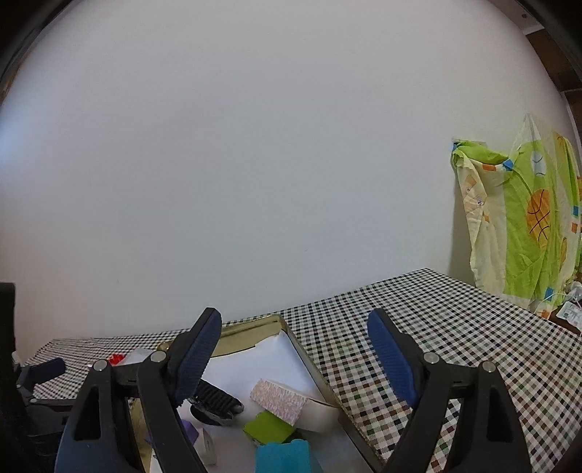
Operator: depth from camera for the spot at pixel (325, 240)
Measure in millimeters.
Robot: about 421 mm
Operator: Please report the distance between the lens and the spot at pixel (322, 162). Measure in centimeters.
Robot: about 39.1 cm
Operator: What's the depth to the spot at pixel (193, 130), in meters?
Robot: about 0.345 m
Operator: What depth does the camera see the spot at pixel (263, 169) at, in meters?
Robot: about 0.380 m
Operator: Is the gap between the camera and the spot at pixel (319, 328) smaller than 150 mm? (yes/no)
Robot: no
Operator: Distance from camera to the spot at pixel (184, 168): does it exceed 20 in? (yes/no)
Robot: no
